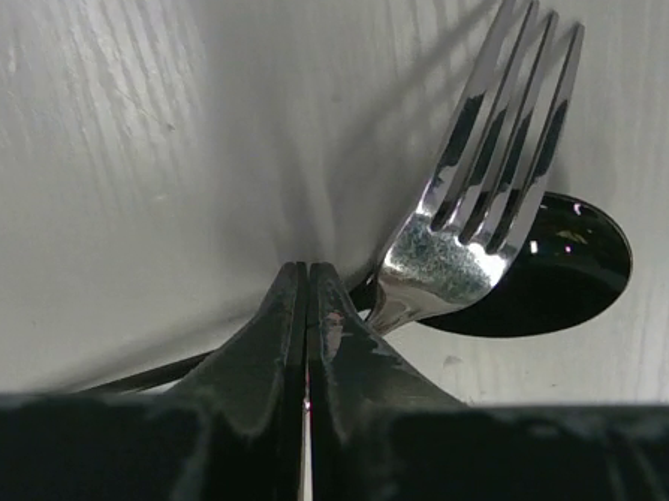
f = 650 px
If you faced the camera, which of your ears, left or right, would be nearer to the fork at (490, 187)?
left

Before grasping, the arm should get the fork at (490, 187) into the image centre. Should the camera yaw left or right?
right

